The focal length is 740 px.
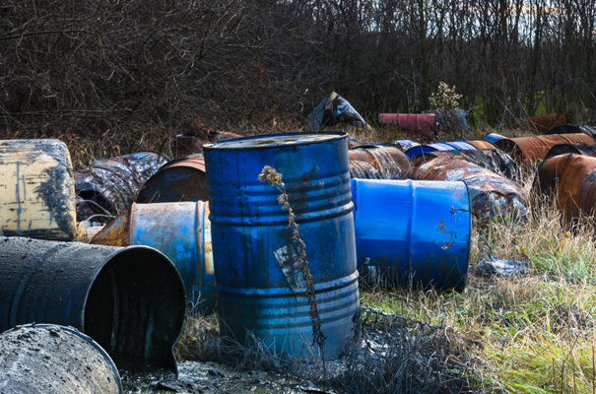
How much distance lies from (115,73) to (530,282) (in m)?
5.42

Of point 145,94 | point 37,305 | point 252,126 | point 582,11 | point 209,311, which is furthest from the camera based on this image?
point 582,11

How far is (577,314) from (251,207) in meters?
1.86

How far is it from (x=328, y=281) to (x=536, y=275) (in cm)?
190

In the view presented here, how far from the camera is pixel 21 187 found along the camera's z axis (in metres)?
4.36

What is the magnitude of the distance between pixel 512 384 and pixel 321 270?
3.49ft

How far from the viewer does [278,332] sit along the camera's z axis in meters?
3.66

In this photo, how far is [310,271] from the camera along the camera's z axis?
3.68 m

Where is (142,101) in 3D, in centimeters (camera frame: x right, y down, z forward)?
(-179, -109, 854)

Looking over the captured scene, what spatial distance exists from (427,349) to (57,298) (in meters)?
1.80

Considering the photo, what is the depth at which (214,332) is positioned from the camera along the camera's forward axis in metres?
4.04

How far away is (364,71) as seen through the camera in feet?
52.5

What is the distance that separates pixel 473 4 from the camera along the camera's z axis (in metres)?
15.7

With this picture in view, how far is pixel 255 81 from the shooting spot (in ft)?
36.5

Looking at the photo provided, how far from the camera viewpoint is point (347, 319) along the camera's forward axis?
150 inches

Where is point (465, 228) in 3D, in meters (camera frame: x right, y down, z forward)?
(1.03, 0.19, 4.63)

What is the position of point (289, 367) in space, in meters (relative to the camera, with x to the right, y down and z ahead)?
(-0.04, 0.84, 3.62)

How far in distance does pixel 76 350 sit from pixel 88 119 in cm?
597

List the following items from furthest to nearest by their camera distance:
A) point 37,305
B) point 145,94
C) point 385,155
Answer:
point 145,94
point 385,155
point 37,305

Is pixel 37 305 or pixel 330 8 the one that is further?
pixel 330 8

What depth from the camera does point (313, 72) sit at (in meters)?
14.7

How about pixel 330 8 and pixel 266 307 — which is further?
pixel 330 8

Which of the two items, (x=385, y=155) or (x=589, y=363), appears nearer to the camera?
(x=589, y=363)
